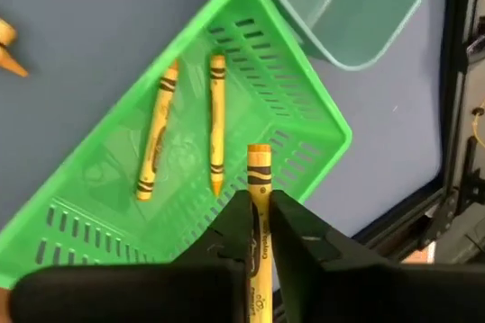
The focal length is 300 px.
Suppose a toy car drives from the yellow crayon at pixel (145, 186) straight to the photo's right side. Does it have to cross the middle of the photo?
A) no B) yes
B
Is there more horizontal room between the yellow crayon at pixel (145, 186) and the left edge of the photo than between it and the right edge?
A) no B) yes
A
